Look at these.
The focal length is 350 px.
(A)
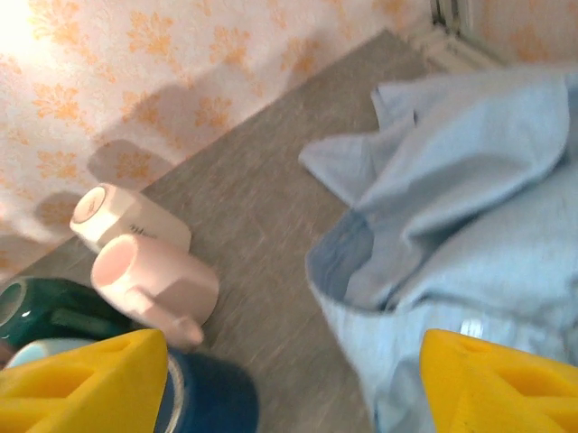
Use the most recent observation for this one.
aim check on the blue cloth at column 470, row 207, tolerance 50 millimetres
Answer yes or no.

no

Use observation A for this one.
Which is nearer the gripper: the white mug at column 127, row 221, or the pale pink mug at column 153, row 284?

the pale pink mug

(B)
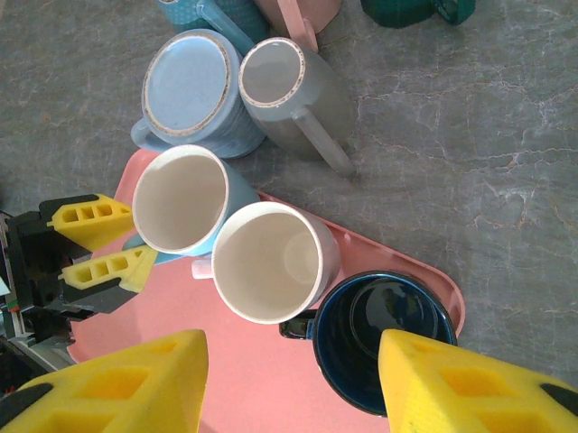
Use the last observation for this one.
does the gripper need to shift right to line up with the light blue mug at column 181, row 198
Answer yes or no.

no

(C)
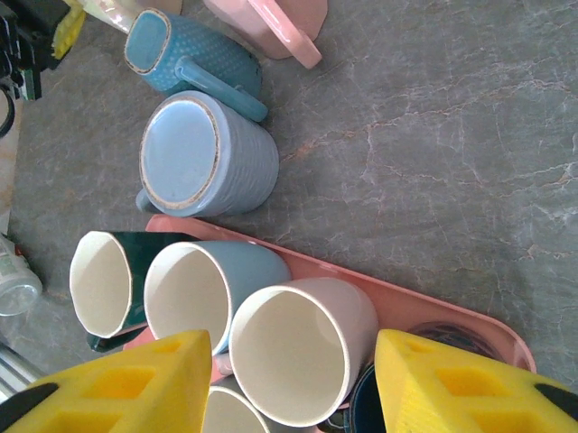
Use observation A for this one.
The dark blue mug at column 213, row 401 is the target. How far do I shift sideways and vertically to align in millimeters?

left 57 millimetres; down 158 millimetres

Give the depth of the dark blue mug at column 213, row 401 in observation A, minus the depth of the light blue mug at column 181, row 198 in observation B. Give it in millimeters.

-42 millimetres

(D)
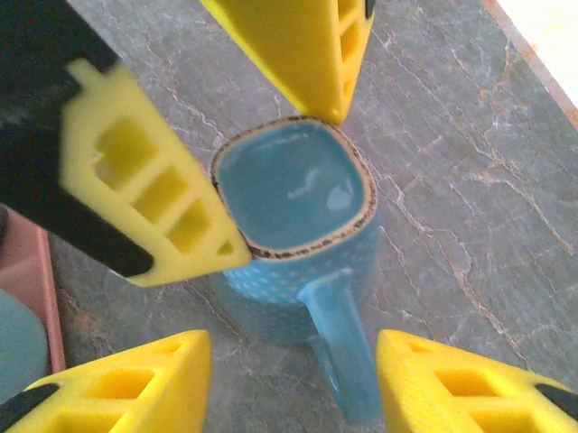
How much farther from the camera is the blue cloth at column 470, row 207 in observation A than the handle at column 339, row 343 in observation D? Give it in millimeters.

79 millimetres

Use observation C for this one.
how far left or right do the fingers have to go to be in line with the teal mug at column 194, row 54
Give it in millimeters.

left 79 millimetres

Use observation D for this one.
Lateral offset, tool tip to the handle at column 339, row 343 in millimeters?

right 15 millimetres

